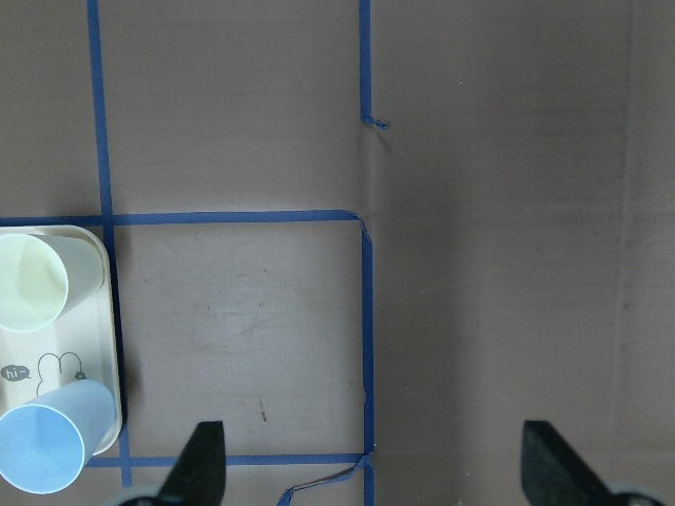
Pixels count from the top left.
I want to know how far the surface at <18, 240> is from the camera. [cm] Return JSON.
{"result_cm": 42.4}
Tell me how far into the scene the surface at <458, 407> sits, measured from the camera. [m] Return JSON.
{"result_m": 0.474}
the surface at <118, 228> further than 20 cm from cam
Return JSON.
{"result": true}
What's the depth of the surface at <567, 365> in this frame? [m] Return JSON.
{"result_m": 0.469}
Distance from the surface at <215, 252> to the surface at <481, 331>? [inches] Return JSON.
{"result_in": 10.3}
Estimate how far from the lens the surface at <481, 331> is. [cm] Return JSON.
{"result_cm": 46.5}
